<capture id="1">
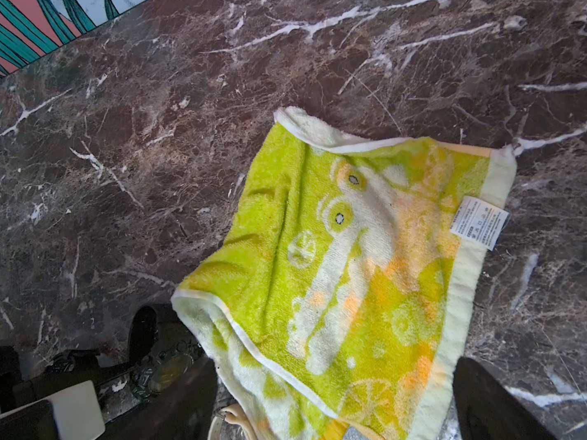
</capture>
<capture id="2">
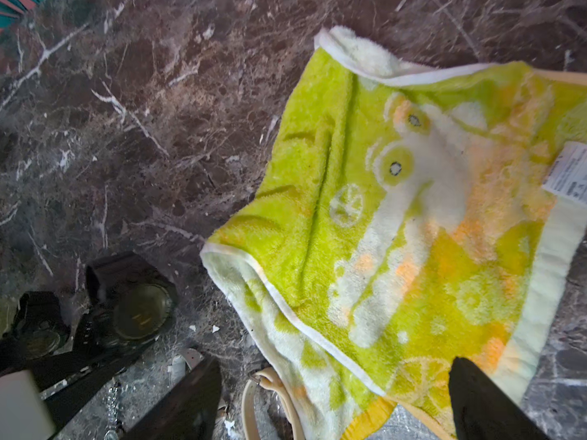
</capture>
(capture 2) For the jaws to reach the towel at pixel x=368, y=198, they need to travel 2.5 cm right, 0.4 cm up and 12.7 cm forward.
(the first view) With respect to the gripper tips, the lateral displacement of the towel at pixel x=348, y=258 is 1.2 cm right.
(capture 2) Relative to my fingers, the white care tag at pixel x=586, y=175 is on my right.
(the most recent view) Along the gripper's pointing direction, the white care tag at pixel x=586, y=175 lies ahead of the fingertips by 9.8 cm.
